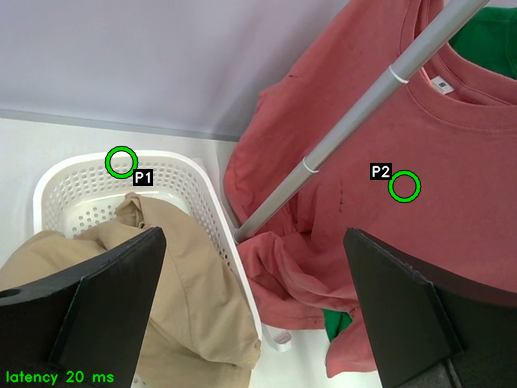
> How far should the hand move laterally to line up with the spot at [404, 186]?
16.0 centimeters right
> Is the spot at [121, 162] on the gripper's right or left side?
left
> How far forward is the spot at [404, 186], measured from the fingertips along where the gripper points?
15.2 centimeters
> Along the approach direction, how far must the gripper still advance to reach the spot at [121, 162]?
26.2 centimeters
